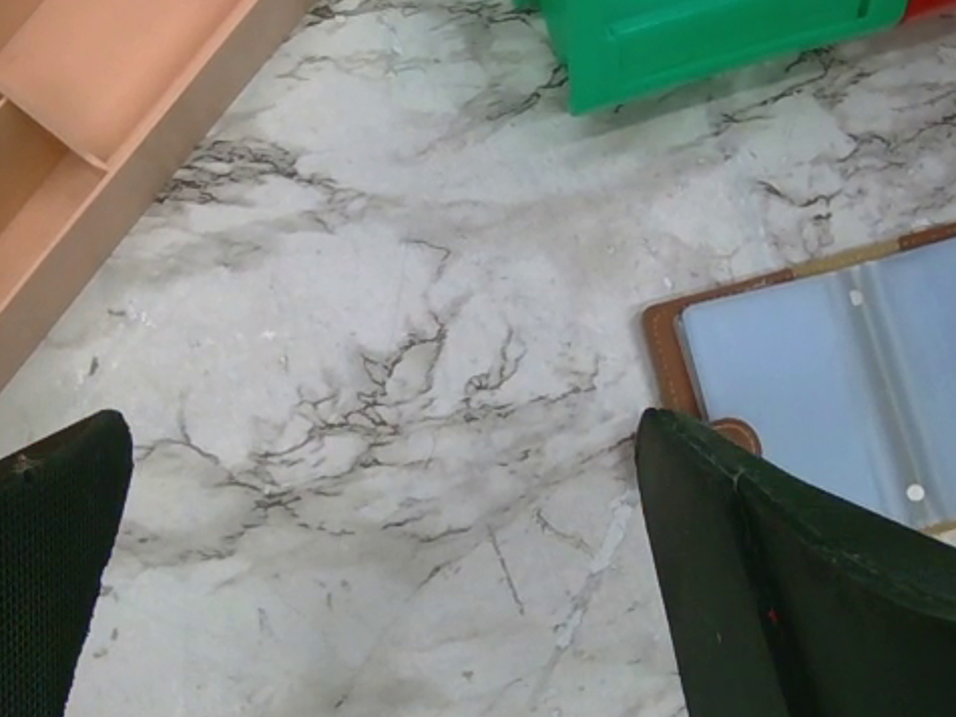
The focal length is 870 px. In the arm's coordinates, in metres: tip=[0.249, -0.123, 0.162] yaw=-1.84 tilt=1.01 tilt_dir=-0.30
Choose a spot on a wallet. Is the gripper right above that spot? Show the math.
Wallet: at (888, 364)
Where the gripper would land: (379, 434)
Offset right in the image ≈ 0.180 m
Offset up in the image ≈ 0.025 m
Image right, in the arm's axes = (cos(yaw), sin(yaw)) = (cos(-1.84), sin(-1.84)) = (-0.266, -0.964)
Image up, in the arm's axes = (-sin(yaw), cos(yaw)) = (0.964, -0.266)
Move = offset right * image right + offset up * image up = 0.180 * (-0.266, -0.964) + 0.025 * (0.964, -0.266) = (-0.024, -0.180) m
Goal = tip + move = (0.249, -0.123) + (-0.024, -0.180) = (0.225, -0.303) m
Distance to move = sqrt((-0.024)^2 + (-0.180)^2) = 0.182 m
Lined up (within 0.02 m)? 0.182 >= 0.02, so no
